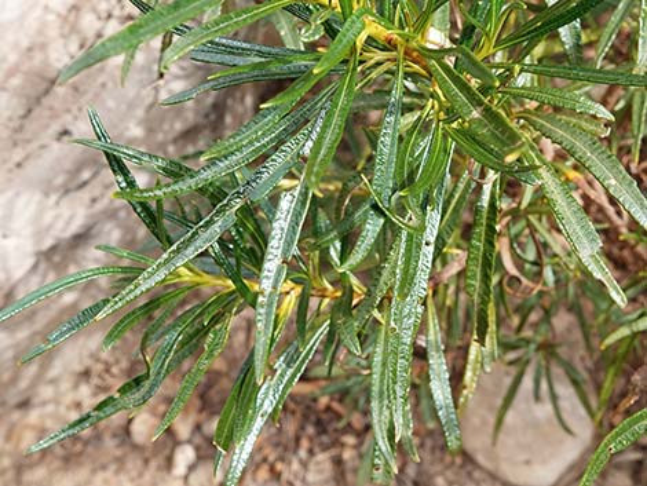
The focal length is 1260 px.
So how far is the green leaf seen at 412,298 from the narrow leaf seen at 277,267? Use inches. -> 2 in
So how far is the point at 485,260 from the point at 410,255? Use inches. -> 2 in
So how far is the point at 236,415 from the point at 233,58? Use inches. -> 6 in
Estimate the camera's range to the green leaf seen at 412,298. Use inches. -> 19 in
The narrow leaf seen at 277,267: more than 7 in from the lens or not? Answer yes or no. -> Yes
